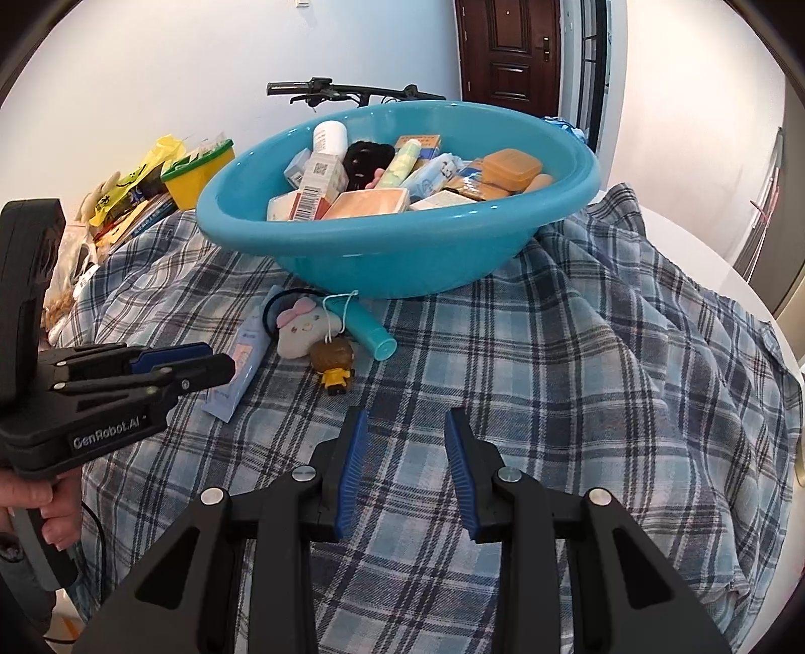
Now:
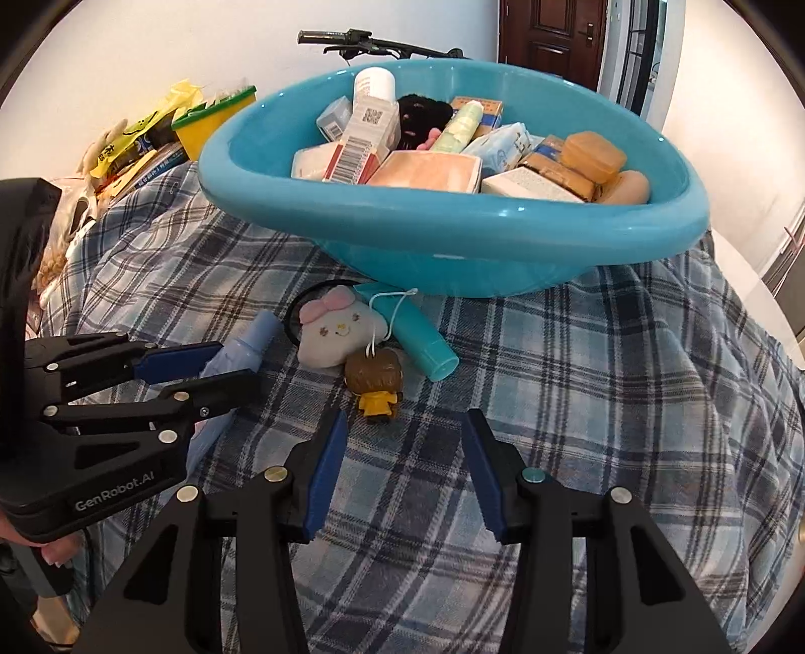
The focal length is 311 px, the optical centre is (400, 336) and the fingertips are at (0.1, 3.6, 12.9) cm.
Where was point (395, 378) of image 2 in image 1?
[346, 357]
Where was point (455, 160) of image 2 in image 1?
[386, 193]
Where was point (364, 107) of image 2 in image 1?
[314, 162]
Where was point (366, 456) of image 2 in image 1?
[330, 420]
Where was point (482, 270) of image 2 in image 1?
[413, 271]
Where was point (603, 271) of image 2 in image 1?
[525, 263]
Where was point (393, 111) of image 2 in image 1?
[335, 163]
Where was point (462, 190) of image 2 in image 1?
[389, 212]
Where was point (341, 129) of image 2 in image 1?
[304, 178]
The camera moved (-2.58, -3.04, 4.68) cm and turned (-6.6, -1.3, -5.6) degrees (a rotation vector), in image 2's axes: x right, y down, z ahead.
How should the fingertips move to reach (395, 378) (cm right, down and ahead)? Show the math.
Match in image 1: (346, 357)
Lens distortion: small
With the camera's turn undone = (346, 357) rotated by (6.6, 1.3, 5.6) degrees = (353, 316)
Shift in y = 316 - 378 = -62 px
Pixels from centre = 316 - 336 = -20 px
Depth = (focal length × move down - pixels from centre × move ahead) / shift = (311 × (-3.04) - (-20) × 4.68) / (-62) = (-945.44 - (-93.6)) / (-62) = -851.84 / (-62) = 13.7 cm
Right of the camera = (x - centre x) × depth / focal length = (395 - 400) × 13.7 / 311 = -0.2 cm
Down from the camera = (y - centre y) × depth / focal length = (378 - 336) × 13.7 / 311 = 1.9 cm
From the fingertips = (right, down, depth) - fingertips = (-0.2, 1.9, 13.7) - (0.1, 3.6, 12.9) = (-0.3, -1.7, 0.8) cm
Would the fingertips close on that exact spot? maybe
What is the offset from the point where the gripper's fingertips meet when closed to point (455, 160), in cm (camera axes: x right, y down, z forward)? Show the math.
Match in image 1: (386, 193)
Lens distortion: too large to triangulate
Depth by eye ≈ 15.8 cm
Right of the camera ≈ 3.2 cm
Down from the camera ≈ -10.3 cm
From the fingertips = (right, down, depth) - fingertips = (3.2, -10.3, 15.8) - (0.1, 3.6, 12.9) = (3.1, -13.9, 2.9) cm
Would the fingertips close on that exact spot? no
